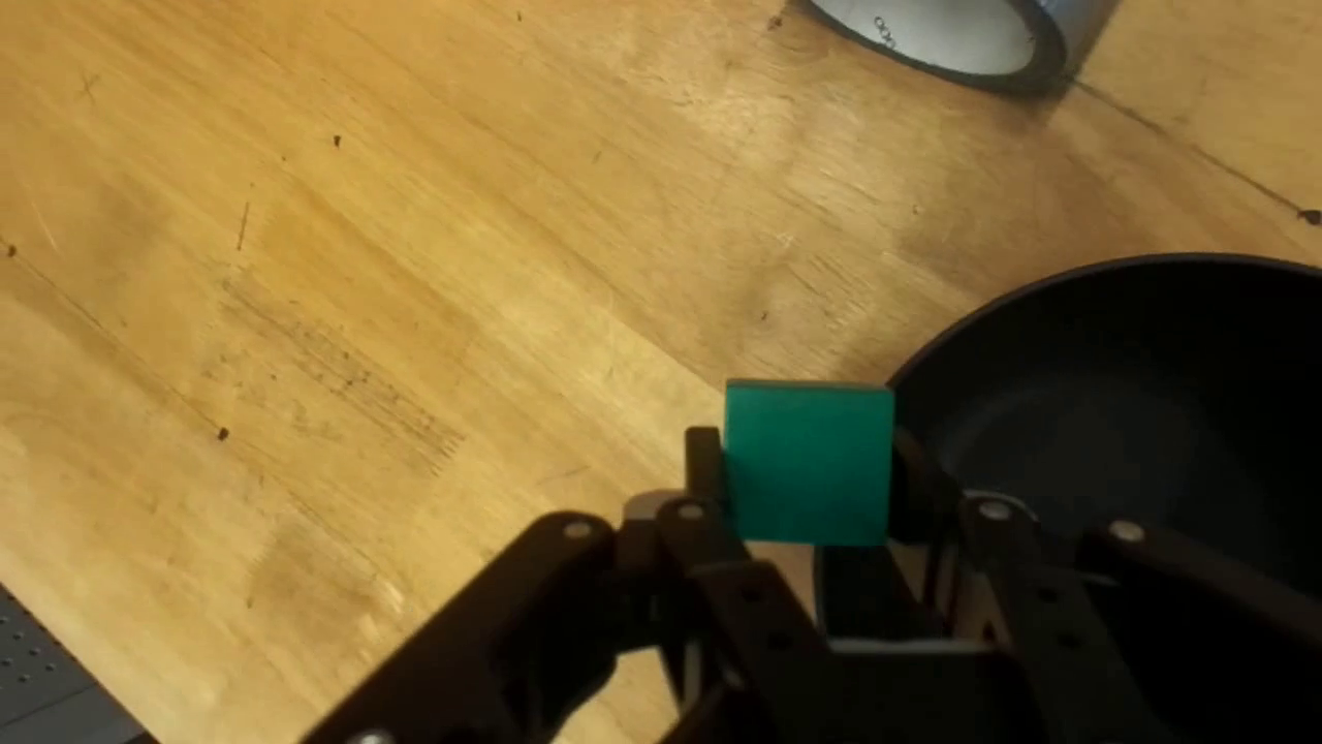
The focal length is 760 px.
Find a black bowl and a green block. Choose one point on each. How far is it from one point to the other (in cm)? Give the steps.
Black bowl: pixel (1112, 399), depth: about 24.1 cm
Green block: pixel (810, 430), depth: about 15.2 cm
Gap in the image plane: about 11.3 cm
Depth gap = 24.1 - 15.2 = 8.9 cm
Total distance = sqrt(gap in the image plane^2 + depth gap^2) = sqrt(11.3^2 + 8.9^2) = 14.4 cm
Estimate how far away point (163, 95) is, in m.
0.347
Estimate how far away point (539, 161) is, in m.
0.300
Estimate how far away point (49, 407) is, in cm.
37.7
